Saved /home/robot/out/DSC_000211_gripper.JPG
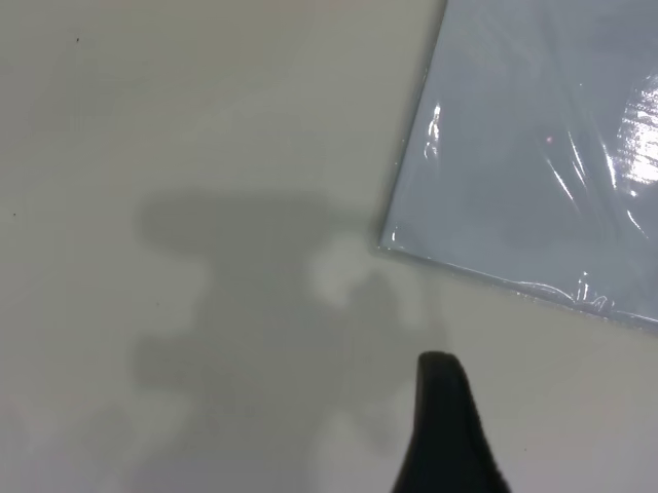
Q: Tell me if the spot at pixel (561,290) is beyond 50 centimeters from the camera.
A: no
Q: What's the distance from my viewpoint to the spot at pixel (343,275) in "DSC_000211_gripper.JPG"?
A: ~33.0 centimeters
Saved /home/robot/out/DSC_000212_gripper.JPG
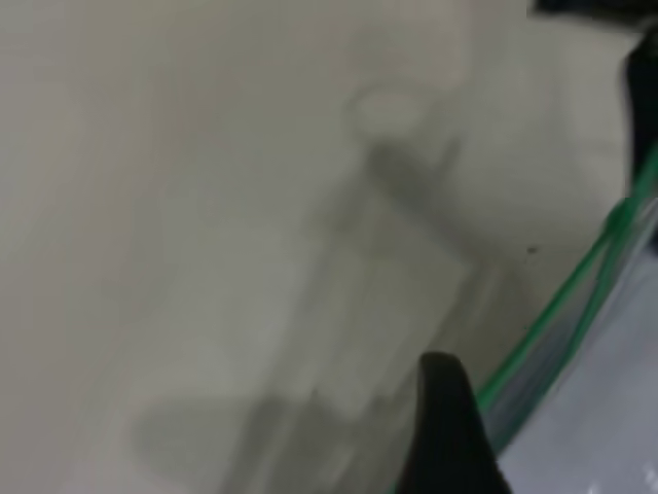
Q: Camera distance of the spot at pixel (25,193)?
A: ~32.8 centimeters
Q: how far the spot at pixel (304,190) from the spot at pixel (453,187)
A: ~8.5 centimeters
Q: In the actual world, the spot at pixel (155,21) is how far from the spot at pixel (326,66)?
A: ~10.1 centimeters
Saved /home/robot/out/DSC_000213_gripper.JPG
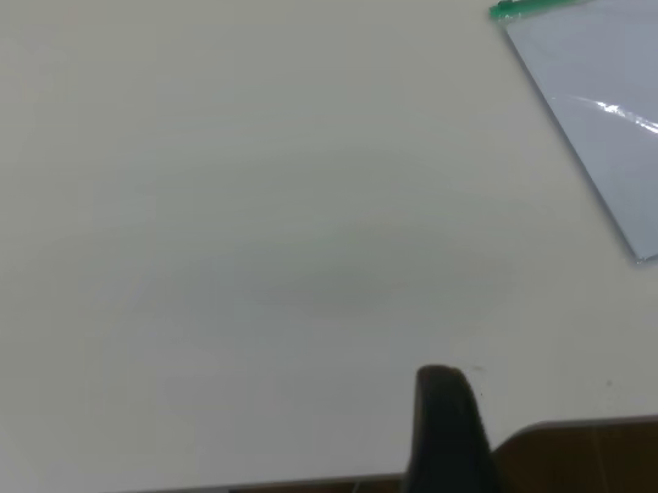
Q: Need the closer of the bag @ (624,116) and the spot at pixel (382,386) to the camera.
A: the spot at pixel (382,386)
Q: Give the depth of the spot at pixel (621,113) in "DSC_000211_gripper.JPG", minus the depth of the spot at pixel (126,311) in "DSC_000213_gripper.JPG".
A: -14.8 centimeters
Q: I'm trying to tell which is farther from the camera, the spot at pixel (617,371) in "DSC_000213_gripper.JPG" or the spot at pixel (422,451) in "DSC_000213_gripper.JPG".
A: the spot at pixel (617,371) in "DSC_000213_gripper.JPG"
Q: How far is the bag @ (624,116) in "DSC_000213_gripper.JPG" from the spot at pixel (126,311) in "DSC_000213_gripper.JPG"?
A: ~37.7 centimeters
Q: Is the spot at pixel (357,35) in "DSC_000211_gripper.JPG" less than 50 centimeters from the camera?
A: yes
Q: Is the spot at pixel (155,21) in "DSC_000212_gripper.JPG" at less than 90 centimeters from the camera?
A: yes
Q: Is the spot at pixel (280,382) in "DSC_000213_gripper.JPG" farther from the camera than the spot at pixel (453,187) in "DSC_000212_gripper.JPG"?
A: yes
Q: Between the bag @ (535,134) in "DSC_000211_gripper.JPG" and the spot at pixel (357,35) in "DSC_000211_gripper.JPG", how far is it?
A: ~10.9 centimeters
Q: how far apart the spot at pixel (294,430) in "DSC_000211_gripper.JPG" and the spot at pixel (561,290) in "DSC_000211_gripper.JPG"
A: ~16.1 centimeters
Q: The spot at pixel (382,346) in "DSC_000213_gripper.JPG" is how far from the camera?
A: ~48.0 centimeters
